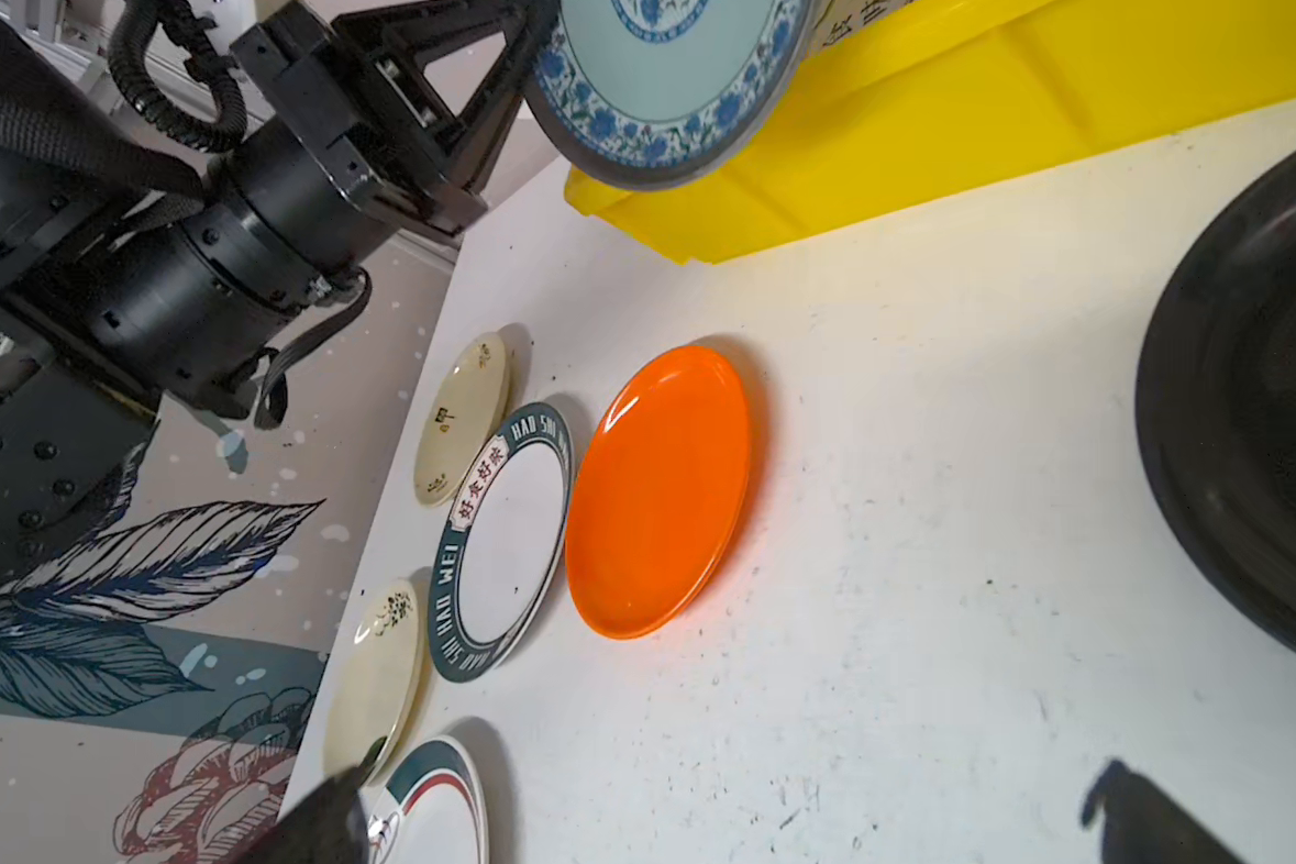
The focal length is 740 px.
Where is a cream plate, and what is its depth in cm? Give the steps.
Position in the image: (471, 396)
Edge pixels: (419, 500), (502, 340)
Span in the image = sqrt((502 - 419)**2 + (500 - 340)**2) = 180 px
True span ~ 15.1 cm
Depth = focal length * true span / span in the image = 740 * 15.1 / 180 = 62.1 cm
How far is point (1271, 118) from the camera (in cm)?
24.5
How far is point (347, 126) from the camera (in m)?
0.249
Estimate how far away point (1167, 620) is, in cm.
21.5
